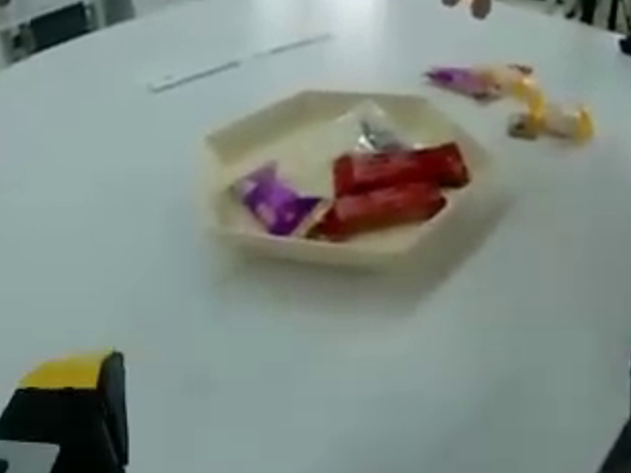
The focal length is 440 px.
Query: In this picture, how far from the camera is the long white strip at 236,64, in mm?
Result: It's about 567 millimeters away.
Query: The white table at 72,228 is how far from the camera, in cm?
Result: Depth: 31.9 centimeters.
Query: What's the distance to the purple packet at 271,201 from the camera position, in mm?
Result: About 286 millimeters from the camera.
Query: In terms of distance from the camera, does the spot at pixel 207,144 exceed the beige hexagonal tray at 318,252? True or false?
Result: true
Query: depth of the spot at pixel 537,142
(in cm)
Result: Roughly 35.1 centimeters from the viewpoint.
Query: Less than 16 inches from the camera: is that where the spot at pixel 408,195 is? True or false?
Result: true
